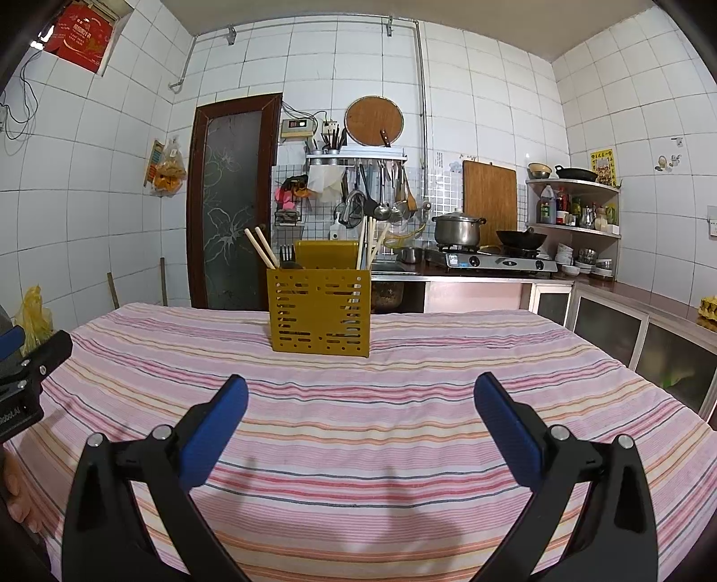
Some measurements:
The distance from the surface at column 323, row 237 to the surface at column 551, row 107 is two hundred twenty-three centimetres.
The distance from the surface at column 270, row 65 to the surface at column 186, row 190 is one hundred seven centimetres.
The distance from the surface at column 448, row 372 to the surface at column 196, row 220 is one hundred eighty-six centimetres.
From the lens, the surface at column 323, row 237 is about one hundred sixty-six centimetres away.
The surface at column 186, row 190 sits one hundred fifty-four centimetres from the camera.
Between the surface at column 270, row 65 and the surface at column 448, row 372, the more distant from the lens is the surface at column 270, row 65.
From where the picture was taken, the surface at column 165, row 303 is about one hundred sixty-six centimetres away.
